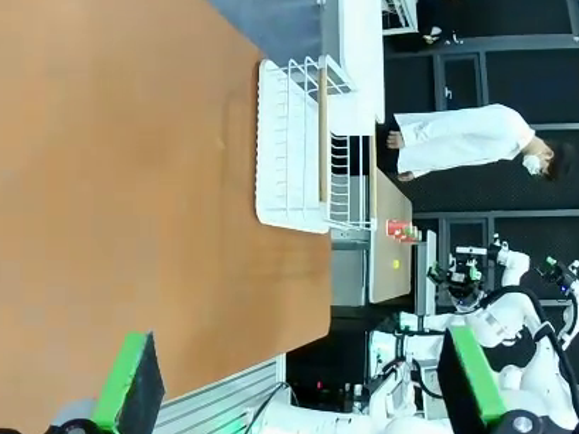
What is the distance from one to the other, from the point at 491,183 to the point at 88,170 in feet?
11.602

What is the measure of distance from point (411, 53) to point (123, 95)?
3.833 metres

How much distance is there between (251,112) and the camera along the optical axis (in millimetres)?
908

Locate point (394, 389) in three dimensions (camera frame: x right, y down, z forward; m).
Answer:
(0.481, 0.800, 2.251)

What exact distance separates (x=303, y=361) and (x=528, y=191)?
7.435 ft

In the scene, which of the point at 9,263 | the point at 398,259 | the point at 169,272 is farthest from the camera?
the point at 398,259

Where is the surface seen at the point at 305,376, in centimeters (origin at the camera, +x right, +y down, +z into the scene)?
(6.9, 71.7, 222.8)

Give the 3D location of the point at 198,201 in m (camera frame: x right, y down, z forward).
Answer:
(-0.131, -0.022, 0.737)

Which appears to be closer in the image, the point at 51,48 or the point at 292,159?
the point at 51,48

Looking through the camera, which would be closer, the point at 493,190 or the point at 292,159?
the point at 292,159

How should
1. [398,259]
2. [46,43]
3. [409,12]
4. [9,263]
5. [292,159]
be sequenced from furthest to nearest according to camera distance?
[409,12], [398,259], [292,159], [46,43], [9,263]

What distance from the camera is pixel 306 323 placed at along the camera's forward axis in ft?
3.793

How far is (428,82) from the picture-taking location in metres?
3.939

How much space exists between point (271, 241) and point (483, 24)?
361.3 centimetres

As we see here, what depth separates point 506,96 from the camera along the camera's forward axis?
12.012 feet

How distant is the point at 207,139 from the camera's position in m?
0.761

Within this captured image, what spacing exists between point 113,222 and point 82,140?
103mm

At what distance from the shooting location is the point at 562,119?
3.458m

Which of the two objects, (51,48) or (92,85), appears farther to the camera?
(92,85)

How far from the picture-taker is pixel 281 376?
126.2cm

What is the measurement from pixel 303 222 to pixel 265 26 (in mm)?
1882

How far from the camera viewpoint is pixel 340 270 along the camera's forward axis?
226.2cm

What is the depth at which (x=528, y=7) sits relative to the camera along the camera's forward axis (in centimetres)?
362.4
